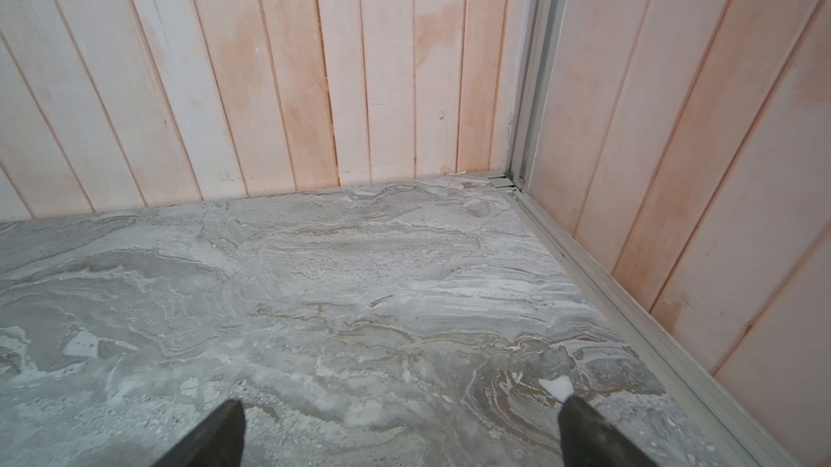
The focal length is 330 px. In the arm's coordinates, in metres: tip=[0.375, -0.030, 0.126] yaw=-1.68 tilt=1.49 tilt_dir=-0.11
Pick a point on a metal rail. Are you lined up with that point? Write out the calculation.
Metal rail: pixel (615, 287)
Spot straight below the gripper: below the picture
Error right in the picture ~ 0.201 m
Error up in the picture ~ 0.204 m
Picture right, in the arm's axes = (cos(yaw), sin(yaw)) = (cos(-1.68), sin(-1.68)) = (-0.109, -0.994)
Picture up, in the arm's axes = (-sin(yaw), cos(yaw)) = (0.994, -0.109)
Move = error right * picture right + error up * picture up = 0.201 * (-0.109, -0.994) + 0.204 * (0.994, -0.109) = (0.181, -0.222) m
Target = tip + move = (0.375, -0.030) + (0.181, -0.222) = (0.556, -0.252) m
Distance to move = sqrt(0.181**2 + (-0.222)**2) = 0.286 m
Lined up (within 0.02 m)? 0.286 >= 0.02, so no
